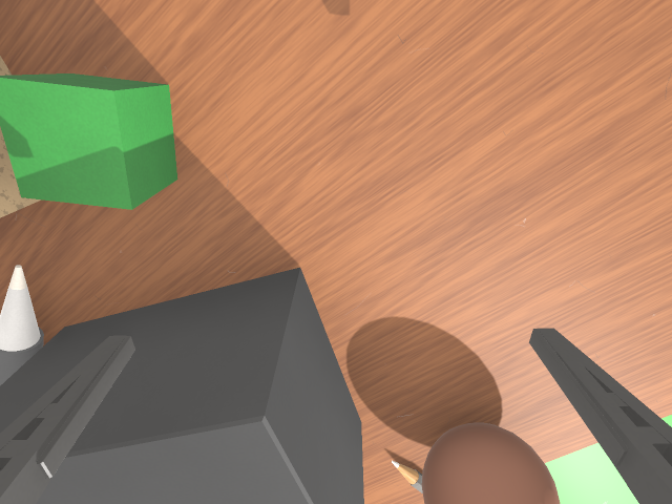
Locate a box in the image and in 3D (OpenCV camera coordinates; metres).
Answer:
[208,403], at (-0.033, 0.039, 0.094)

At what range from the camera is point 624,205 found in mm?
133

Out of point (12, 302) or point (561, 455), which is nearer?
point (12, 302)

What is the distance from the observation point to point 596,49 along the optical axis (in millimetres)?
111

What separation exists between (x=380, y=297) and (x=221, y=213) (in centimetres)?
7.2

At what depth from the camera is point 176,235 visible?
0.14 meters

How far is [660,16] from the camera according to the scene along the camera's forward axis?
0.352 ft

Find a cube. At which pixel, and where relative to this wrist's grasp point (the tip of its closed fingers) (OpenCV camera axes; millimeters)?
(88, 138), offset (-64, -51, 7)

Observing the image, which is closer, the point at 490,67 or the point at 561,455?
the point at 490,67

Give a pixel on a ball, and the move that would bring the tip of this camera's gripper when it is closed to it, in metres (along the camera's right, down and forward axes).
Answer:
(485, 468), offset (0.060, 0.066, 0.058)

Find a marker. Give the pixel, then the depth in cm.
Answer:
(18, 328), 15.1 cm

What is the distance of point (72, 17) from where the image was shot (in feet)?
0.37

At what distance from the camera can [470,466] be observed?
0.15 m

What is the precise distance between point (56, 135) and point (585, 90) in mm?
155

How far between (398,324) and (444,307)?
21 mm

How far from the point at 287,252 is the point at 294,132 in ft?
0.15

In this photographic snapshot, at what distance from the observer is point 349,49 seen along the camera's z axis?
0.373ft

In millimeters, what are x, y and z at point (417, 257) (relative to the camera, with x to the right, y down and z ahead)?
(32, 2, 145)

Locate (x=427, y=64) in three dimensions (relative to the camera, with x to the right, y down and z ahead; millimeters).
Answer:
(29, -58, 115)

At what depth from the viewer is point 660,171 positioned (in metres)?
0.13

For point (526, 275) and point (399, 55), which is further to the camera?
point (526, 275)
